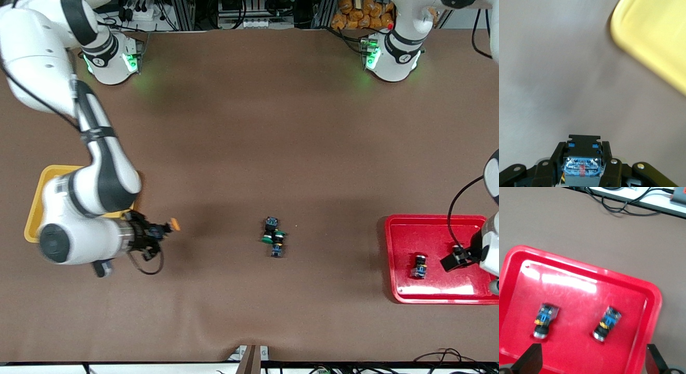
**Question:** Sideways move to line up with the red tray at x=504, y=295, please.
[a] right 8.0 inches
[b] left 8.0 inches
**Answer:** [b]

**Question:** How far must the jaws travel forward to reach the level of the red tray at x=504, y=295?
[a] 19.2 inches
[b] 12.6 inches
[c] 29.2 inches
[d] 8.3 inches
**Answer:** [d]

**Question:** On the wrist camera, does the arm need to shift up or down to be pointed dead at the red tray at x=504, y=295?
[a] up
[b] down
**Answer:** [a]

